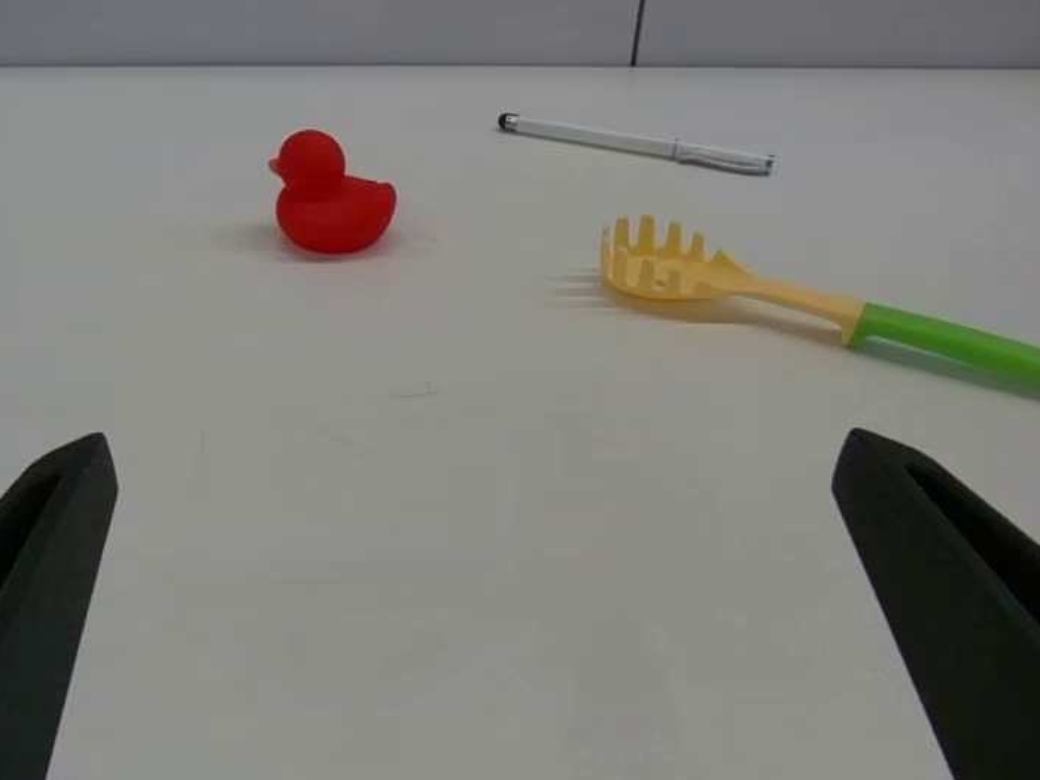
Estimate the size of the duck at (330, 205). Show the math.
Actual span ≈ 5.2 cm
Opposite edges: (273, 159), (375, 242)
Span in pixels = √((375 − 273)² + (242 − 159)²) = 132 px
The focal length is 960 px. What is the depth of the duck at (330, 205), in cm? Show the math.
Depth = focal length × actual span / span in pixels = 960 × 5.2 / 132 = 37.8 cm
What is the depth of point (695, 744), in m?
0.222
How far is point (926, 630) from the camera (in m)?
0.102
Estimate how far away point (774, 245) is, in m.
0.413
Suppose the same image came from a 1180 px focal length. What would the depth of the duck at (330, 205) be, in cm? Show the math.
Depth = focal length × actual span / span in pixels = 1180 × 5.2 / 132 = 46.5 cm
